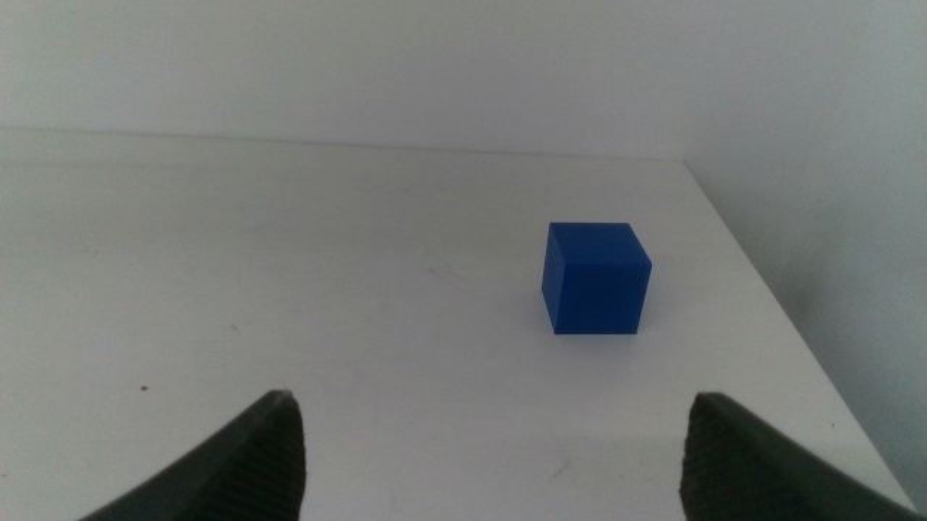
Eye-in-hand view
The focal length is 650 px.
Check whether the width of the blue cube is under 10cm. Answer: yes
